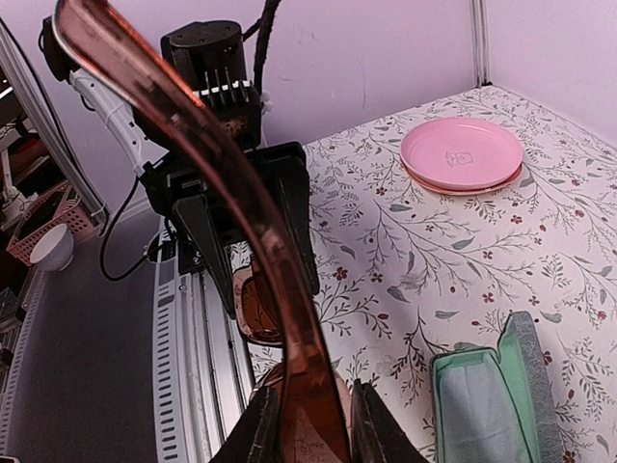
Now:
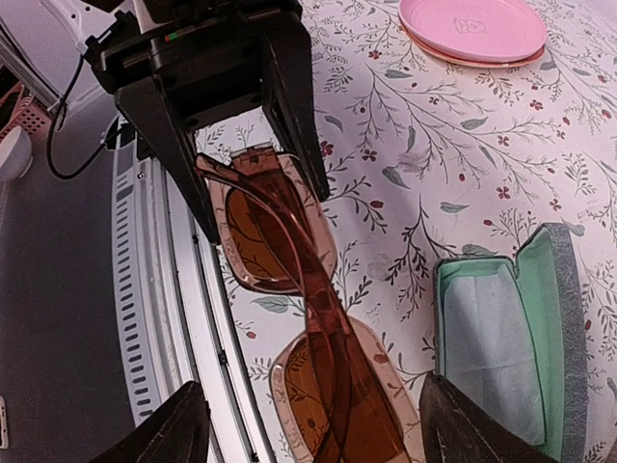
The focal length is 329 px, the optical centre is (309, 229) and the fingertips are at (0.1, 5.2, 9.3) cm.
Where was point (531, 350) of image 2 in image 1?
[515, 417]
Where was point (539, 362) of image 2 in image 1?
[523, 425]
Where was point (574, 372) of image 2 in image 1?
[543, 420]
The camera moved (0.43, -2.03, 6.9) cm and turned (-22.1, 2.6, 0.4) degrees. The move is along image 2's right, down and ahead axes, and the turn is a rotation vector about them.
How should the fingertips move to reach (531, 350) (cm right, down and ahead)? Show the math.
Match in image 1: (515, 417)
Lens distortion: too large to triangulate
Depth ~ 18.0 cm
Right of the camera ~ 15.2 cm
Down from the camera ~ 8.3 cm
Offset = (right, down, depth) - fingertips = (15.2, 8.3, 18.0) - (0.1, 5.2, 9.3) = (15.1, 3.1, 8.7) cm
Between the fingers? no
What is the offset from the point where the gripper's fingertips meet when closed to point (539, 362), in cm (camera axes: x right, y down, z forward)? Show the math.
Match in image 1: (523, 425)
Lens distortion: too large to triangulate
Depth ~ 17.6 cm
Right of the camera ~ 15.8 cm
Down from the camera ~ 9.1 cm
Offset = (right, down, depth) - fingertips = (15.8, 9.1, 17.6) - (0.1, 5.2, 9.3) = (15.7, 3.9, 8.3) cm
Between the fingers? no
